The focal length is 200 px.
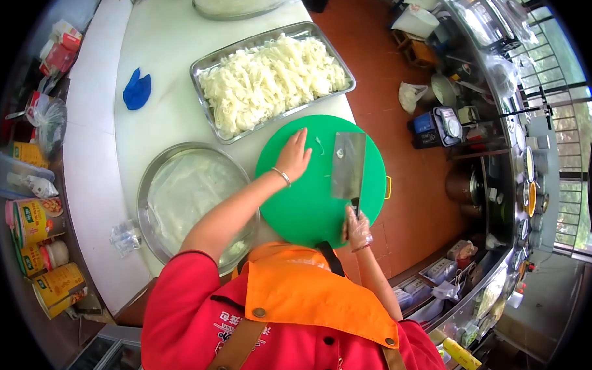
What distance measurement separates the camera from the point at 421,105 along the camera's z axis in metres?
1.41

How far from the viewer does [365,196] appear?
1.869ft

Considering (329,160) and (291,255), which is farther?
(329,160)

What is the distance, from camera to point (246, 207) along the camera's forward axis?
1.332 feet

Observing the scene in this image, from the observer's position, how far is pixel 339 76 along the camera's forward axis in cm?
59.4

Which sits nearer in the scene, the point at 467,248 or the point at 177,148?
the point at 177,148

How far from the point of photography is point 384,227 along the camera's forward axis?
1.67 meters

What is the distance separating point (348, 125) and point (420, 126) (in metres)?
1.12

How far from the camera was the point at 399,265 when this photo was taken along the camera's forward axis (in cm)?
145.7

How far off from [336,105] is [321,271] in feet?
1.81

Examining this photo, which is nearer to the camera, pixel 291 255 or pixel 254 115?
pixel 291 255

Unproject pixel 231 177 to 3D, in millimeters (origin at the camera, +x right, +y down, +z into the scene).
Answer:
(-202, -22, 599)

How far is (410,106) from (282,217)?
5.029ft

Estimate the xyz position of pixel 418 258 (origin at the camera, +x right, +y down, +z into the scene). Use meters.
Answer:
(1.104, 0.665, 1.481)

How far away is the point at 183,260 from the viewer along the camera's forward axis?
260 millimetres

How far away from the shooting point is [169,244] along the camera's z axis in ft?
1.82

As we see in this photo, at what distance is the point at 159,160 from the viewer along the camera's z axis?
1.818 ft

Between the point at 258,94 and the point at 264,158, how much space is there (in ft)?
0.64

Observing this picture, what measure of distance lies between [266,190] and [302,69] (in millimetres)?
414

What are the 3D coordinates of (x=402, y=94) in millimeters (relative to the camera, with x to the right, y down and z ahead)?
(930, -790, 1440)

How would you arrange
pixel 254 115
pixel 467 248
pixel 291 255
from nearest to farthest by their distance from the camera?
pixel 291 255
pixel 254 115
pixel 467 248

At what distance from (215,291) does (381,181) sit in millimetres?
559

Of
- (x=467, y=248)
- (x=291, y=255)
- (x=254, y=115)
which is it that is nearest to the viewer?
(x=291, y=255)
